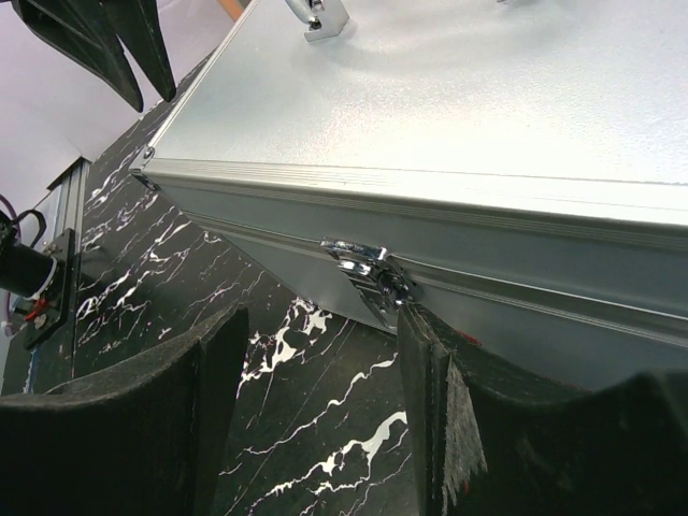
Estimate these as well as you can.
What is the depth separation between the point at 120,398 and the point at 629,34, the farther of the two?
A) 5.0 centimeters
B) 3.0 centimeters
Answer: B
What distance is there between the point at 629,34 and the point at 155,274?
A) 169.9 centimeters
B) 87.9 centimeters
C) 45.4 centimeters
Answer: C
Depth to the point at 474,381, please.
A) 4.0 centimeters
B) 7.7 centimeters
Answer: B
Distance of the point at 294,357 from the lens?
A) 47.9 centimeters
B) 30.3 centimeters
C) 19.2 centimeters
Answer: B
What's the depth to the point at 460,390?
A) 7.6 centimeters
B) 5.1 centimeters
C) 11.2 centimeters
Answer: A
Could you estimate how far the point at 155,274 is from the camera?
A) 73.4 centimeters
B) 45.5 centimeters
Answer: B
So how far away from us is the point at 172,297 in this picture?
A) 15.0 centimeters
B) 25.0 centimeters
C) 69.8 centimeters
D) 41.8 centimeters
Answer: D
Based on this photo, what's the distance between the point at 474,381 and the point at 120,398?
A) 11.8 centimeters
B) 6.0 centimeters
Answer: B
